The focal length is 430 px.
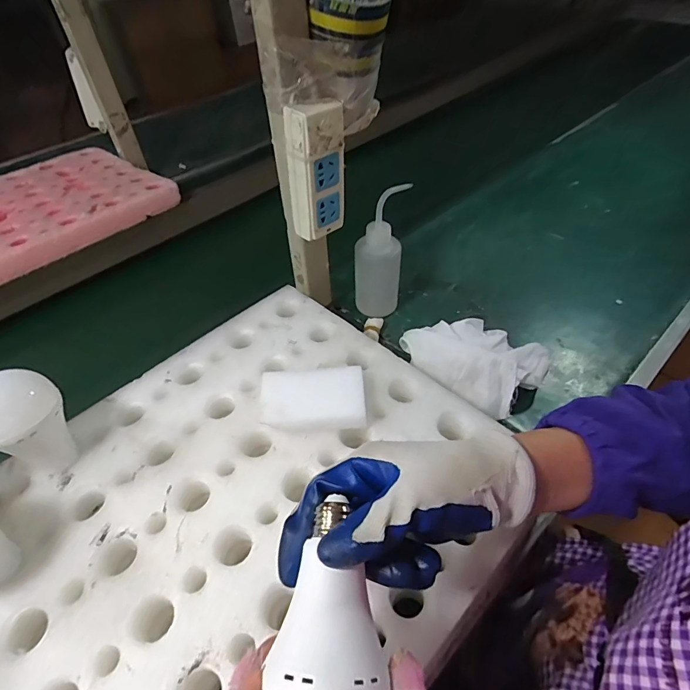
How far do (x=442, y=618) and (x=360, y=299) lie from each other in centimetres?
39.7

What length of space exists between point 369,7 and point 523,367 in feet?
1.299

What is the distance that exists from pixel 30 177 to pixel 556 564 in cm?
105.4

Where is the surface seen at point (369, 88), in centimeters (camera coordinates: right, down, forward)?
(2.4, -25.8, 42.8)

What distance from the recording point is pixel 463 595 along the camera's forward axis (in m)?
0.307

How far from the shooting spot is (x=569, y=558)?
451mm

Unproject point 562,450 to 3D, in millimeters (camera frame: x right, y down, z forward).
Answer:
(145, 70, 284)

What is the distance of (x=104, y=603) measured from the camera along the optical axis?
1.031 ft

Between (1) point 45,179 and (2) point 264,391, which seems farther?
(1) point 45,179

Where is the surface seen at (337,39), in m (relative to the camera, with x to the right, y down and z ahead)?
(-0.007, -0.272, 0.378)

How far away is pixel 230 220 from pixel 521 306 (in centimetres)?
52.8

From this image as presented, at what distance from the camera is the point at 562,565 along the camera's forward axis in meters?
0.448

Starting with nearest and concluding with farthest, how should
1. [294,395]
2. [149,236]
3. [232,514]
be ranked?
1. [232,514]
2. [294,395]
3. [149,236]

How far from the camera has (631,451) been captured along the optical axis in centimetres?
29.4

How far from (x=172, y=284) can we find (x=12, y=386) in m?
0.416

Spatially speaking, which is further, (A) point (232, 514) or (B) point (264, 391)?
(B) point (264, 391)

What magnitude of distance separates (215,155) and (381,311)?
642 mm

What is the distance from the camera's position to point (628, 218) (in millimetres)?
788

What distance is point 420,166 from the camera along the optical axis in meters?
1.515

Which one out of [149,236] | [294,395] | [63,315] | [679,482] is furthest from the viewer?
[149,236]

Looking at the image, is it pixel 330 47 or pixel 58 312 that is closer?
pixel 330 47

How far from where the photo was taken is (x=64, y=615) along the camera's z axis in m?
0.311

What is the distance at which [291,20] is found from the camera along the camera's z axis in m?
0.365
